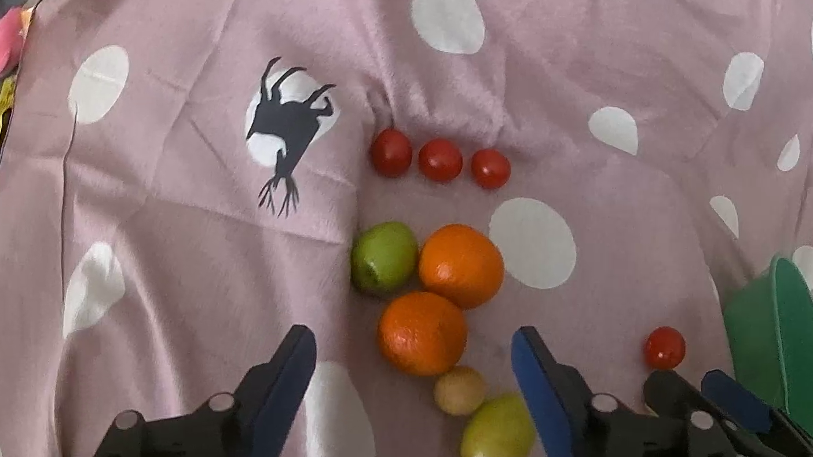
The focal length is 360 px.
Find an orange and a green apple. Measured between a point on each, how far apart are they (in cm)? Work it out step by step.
Orange: at (423, 329), depth ≈ 15.1 cm
Green apple: at (384, 256), depth ≈ 16.9 cm
Offset across the image ≈ 3.6 cm
Depth offset = 16.9 - 15.1 = 1.8 cm
Distance = sqrt(offset across the image^2 + depth offset^2) = sqrt(3.6^2 + 1.8^2) = 4.0 cm
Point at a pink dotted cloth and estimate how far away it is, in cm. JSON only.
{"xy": [667, 88], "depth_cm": 25.9}
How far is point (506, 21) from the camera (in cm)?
25.2
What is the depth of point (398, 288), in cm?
17.7
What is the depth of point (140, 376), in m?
0.130
